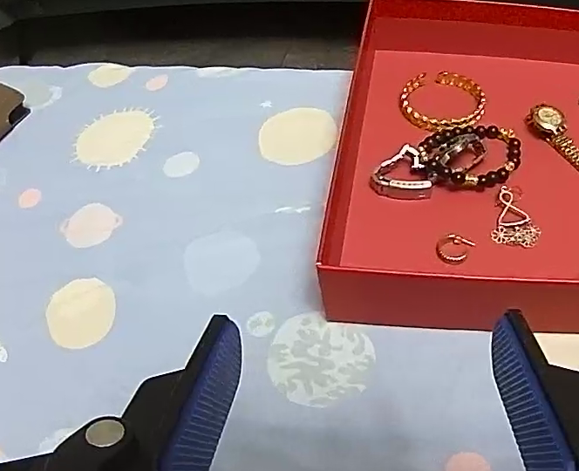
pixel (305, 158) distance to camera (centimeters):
33.8
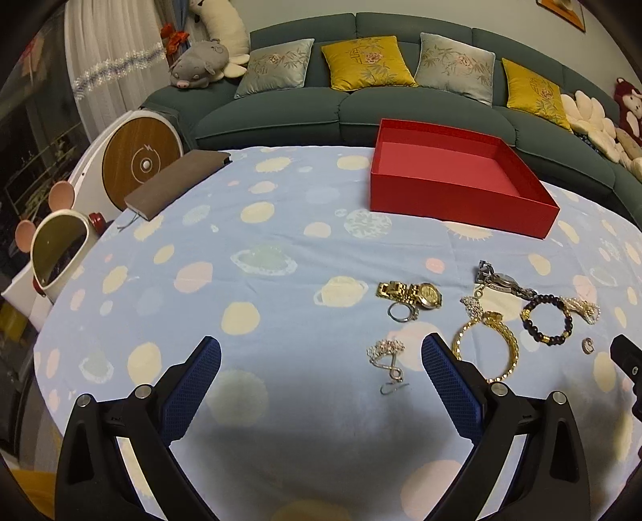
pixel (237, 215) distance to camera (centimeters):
30.2
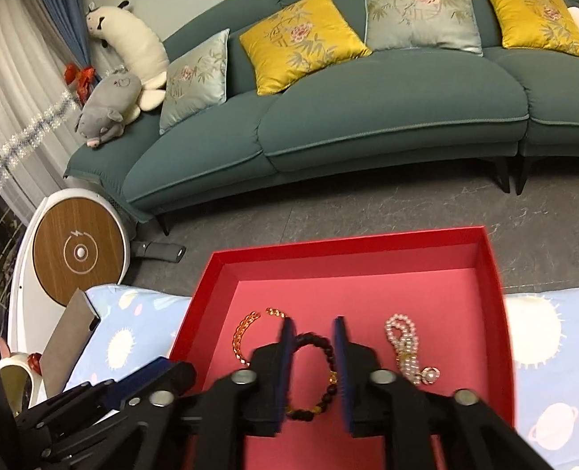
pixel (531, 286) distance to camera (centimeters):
44.9
